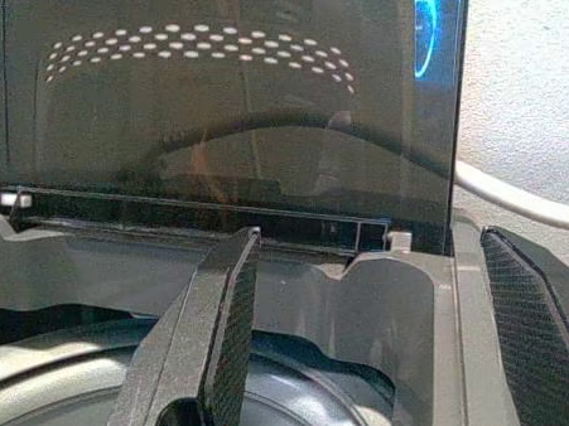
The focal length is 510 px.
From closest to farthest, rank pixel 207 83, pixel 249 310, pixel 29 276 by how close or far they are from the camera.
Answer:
pixel 249 310
pixel 207 83
pixel 29 276

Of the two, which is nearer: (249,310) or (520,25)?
(249,310)

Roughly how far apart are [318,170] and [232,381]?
1.097 feet

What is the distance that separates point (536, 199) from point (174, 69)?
31.1 cm

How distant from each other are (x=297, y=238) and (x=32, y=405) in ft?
0.958

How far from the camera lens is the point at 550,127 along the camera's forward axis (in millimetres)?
527

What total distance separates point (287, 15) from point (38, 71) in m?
0.228

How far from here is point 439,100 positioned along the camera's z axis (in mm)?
365

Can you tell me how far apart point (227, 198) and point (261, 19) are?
0.150 m

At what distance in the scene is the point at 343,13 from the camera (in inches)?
14.66

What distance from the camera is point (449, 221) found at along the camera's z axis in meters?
0.378

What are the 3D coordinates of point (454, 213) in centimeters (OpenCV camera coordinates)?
(13.3, 0.0, 39.4)

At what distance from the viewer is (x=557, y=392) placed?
7.6 cm

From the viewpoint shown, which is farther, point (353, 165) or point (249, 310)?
point (353, 165)

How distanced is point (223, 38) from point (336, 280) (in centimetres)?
21.1

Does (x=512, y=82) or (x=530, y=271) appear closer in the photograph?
(x=530, y=271)

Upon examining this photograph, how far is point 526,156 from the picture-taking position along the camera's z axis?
54.0 centimetres

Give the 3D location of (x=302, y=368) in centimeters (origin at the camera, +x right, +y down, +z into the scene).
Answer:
(1.5, 12.9, 43.7)

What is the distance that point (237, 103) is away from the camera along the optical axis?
418mm

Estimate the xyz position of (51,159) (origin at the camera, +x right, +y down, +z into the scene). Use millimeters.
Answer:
(-210, -49, 471)

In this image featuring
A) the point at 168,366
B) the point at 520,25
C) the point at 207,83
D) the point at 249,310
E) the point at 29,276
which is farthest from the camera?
the point at 520,25

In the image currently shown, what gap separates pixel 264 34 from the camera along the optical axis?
396 mm

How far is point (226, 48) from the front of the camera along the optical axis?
16.05 inches
